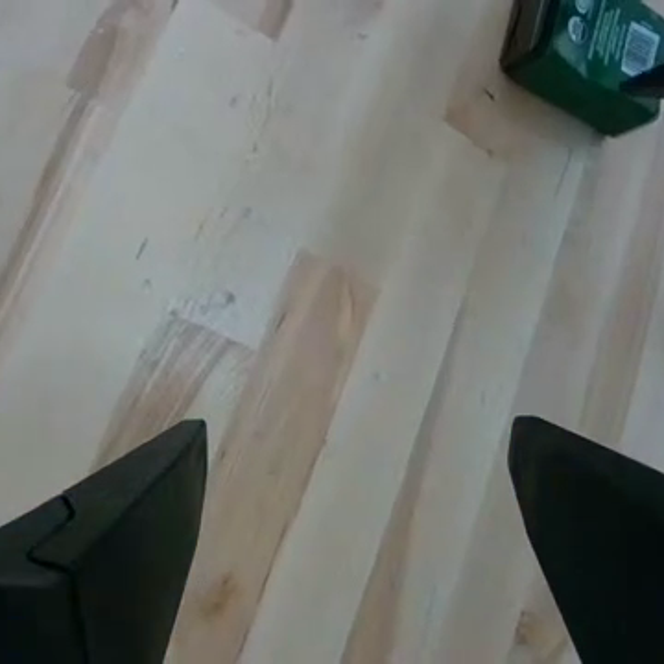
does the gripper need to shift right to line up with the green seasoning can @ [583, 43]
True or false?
true
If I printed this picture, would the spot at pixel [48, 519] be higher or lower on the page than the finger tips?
lower
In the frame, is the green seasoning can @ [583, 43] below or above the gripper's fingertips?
above
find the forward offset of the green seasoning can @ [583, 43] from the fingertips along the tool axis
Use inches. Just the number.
8.9
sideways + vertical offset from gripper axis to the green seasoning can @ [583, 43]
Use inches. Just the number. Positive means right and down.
4.9, -3.6
